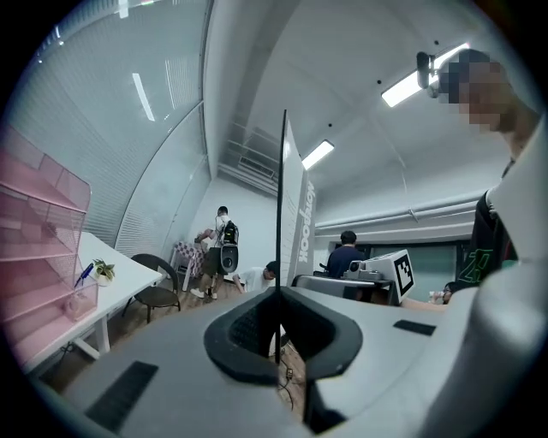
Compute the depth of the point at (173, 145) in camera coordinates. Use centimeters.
roughly 105.5 cm
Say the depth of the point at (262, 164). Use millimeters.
roughly 3382 mm
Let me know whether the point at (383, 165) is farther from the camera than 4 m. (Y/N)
N
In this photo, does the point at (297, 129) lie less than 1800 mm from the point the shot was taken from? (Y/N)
N
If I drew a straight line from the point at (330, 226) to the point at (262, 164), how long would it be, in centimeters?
roughly 251.1 cm
